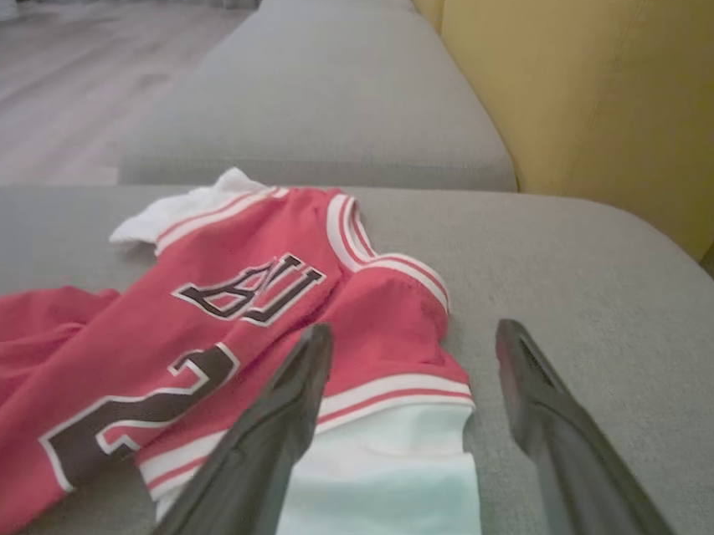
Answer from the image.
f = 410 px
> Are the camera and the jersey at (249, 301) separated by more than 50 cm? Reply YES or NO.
NO.
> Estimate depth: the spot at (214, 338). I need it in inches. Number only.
8.8
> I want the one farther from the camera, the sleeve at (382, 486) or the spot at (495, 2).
spot at (495, 2)
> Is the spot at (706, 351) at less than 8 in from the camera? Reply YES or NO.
NO.
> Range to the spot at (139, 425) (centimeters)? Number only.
18.9
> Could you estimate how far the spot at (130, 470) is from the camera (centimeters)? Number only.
19.7
